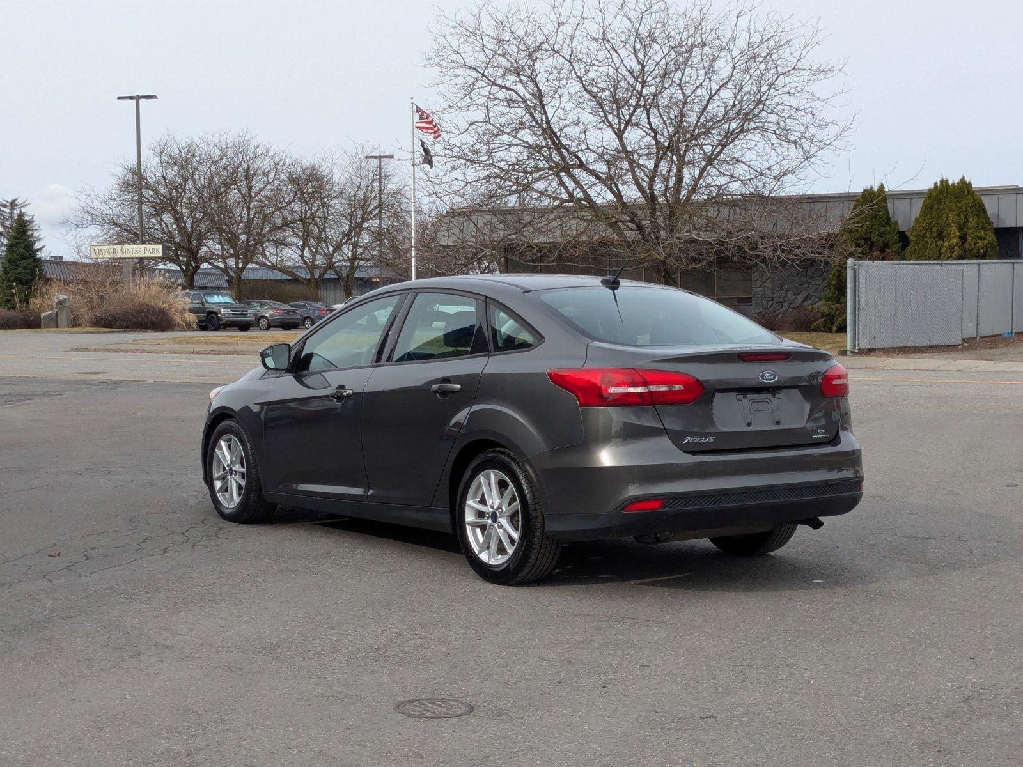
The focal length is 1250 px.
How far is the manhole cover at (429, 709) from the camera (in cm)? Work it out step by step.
Edge pixels: (394, 708), (473, 708)
Actual size ≈ 28.2 cm
Size in the image = 473 - 394 = 79 px
Depth = focal length · actual size / size in the image = 1250 · 28.2 / 79 = 446.2 cm
